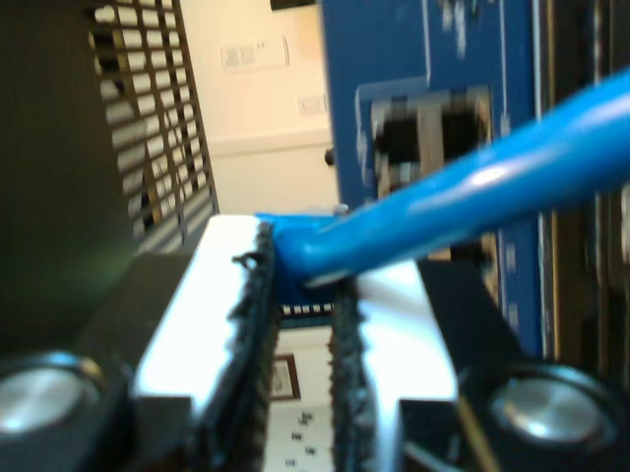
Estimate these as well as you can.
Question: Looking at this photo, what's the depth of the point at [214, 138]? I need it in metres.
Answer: The depth is 2.131 m.

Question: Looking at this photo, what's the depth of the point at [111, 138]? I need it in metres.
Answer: The depth is 0.364 m.

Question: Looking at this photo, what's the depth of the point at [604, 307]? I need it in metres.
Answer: The depth is 0.141 m.

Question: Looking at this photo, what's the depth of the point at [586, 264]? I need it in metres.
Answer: The depth is 0.138 m.

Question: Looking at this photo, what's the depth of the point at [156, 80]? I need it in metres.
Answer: The depth is 0.441 m.

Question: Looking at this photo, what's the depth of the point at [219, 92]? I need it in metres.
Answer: The depth is 2.077 m.

